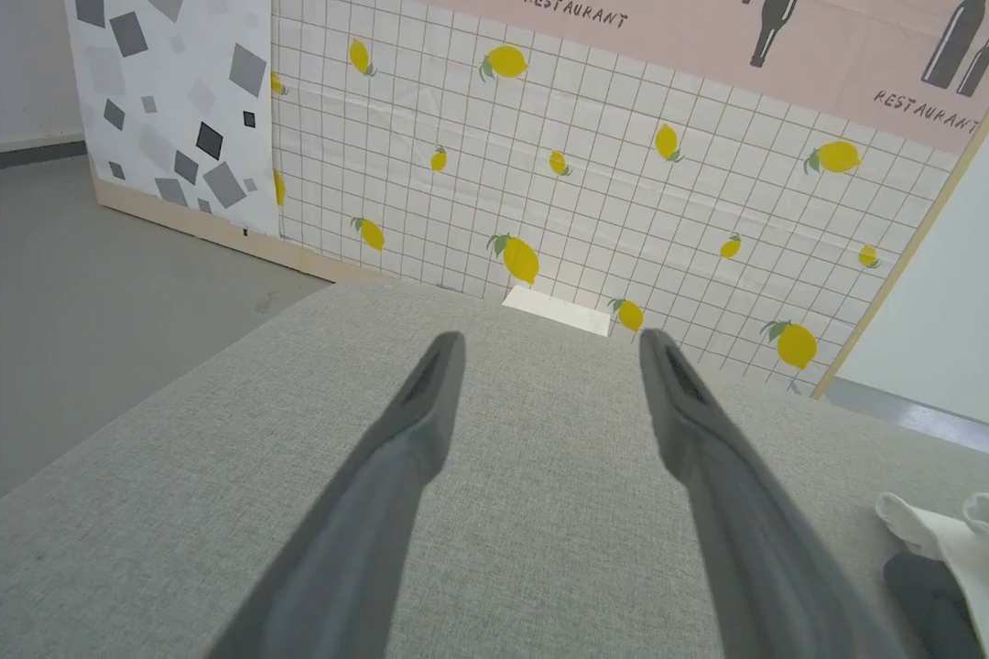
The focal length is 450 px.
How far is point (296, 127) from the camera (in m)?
0.94
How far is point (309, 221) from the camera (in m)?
1.04
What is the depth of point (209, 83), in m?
0.93
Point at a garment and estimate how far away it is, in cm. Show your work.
Location: (920, 579)
Endpoints: (909, 622), (961, 592)
Span in the image = sqrt((961 - 909)**2 + (622 - 592)**2) = 60 px
Physical span ~ 3.1 cm
Depth = focal length * physical span / span in the image = 450 * 3.1 / 60 = 23.2 cm
